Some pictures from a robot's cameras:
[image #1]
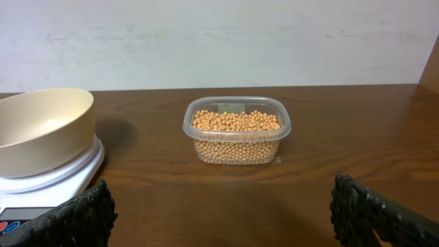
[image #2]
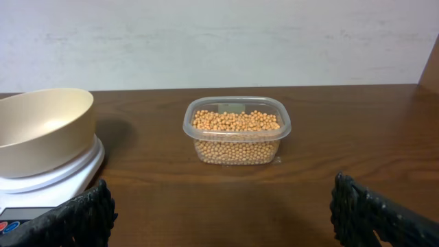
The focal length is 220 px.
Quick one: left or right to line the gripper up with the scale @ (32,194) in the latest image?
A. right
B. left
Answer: B
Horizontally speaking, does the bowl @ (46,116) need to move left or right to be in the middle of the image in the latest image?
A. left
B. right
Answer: B
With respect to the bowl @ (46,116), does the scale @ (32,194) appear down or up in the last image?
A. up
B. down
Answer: B
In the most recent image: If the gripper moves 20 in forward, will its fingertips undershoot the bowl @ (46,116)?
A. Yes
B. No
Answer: B
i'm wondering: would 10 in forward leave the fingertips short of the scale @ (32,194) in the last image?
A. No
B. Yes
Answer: A
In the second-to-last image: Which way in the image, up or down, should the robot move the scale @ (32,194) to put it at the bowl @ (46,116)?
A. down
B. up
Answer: B
